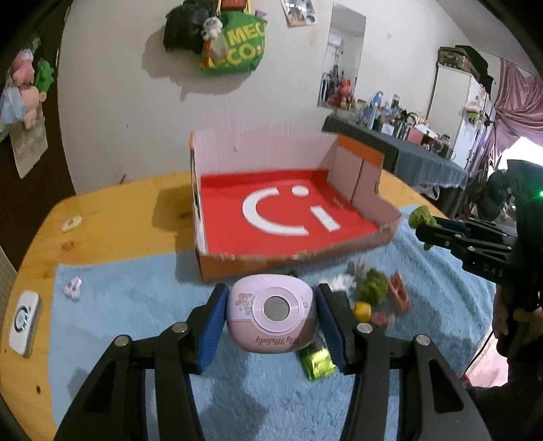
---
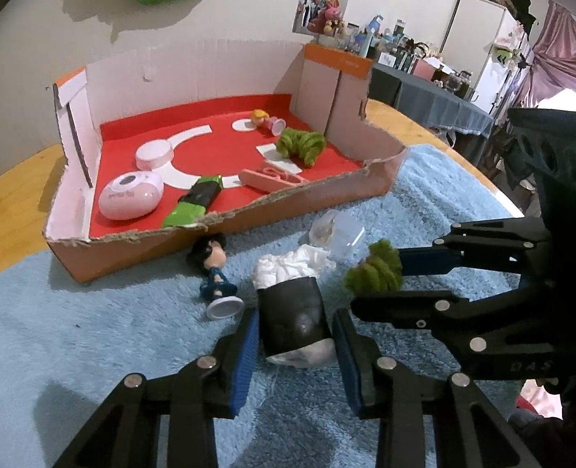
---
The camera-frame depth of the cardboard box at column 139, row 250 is 0.124 m.
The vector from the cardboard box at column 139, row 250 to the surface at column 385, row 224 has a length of 0.186 m.
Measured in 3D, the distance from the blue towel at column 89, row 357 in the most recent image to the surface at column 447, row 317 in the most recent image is 0.185 m.
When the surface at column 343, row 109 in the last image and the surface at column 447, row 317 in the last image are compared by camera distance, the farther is the surface at column 343, row 109 in the last image.
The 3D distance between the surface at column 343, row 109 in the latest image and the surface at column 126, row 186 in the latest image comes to 0.230 m.
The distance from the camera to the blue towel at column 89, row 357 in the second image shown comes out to 0.098 m.
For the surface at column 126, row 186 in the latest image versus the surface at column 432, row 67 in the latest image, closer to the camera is the surface at column 126, row 186 in the latest image.
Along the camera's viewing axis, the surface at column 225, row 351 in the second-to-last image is 0.158 m out.
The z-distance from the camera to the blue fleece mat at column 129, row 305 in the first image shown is 0.172 m.
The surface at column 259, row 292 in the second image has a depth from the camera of 0.122 m.
